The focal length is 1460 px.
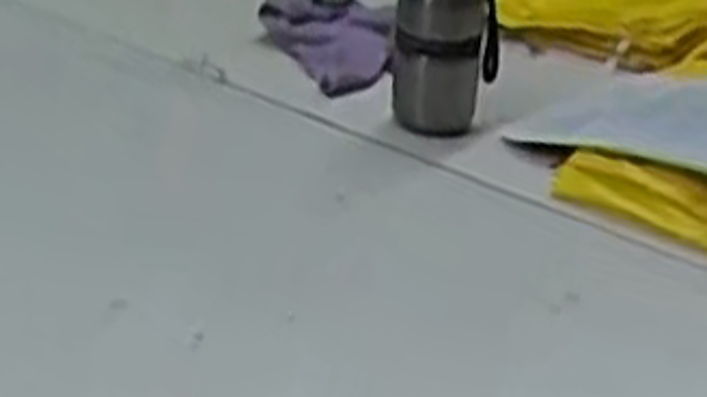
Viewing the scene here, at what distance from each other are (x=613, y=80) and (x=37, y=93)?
1.872 ft

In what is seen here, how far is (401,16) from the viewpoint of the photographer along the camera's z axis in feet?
4.276

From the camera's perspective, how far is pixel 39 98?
1.278 m

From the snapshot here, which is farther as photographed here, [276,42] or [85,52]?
[276,42]

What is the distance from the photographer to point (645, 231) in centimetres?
115.0

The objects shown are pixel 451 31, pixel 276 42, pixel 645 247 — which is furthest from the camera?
pixel 276 42

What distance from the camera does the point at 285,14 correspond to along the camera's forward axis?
1480mm

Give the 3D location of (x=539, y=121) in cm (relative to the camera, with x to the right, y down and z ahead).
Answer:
(18.2, -7.5, 141.5)

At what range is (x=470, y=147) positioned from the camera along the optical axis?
1.290 meters

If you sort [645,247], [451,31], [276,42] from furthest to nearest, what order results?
[276,42]
[451,31]
[645,247]

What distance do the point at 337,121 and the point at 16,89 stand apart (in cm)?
28.7

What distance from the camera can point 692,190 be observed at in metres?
1.161

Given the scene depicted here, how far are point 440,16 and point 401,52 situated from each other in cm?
4.8

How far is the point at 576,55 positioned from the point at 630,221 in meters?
0.414

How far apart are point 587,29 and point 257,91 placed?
1.203ft

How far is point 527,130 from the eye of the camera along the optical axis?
4.581ft

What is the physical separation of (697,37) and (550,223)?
1.773ft

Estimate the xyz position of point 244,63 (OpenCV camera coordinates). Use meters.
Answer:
(-0.110, -0.137, 1.500)

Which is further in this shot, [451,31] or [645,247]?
[451,31]

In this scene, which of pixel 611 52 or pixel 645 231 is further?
pixel 611 52

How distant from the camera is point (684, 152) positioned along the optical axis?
134.6cm

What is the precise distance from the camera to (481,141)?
130.0 cm

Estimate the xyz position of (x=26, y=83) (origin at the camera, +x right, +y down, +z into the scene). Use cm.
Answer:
(-28.5, -10.0, 129.8)
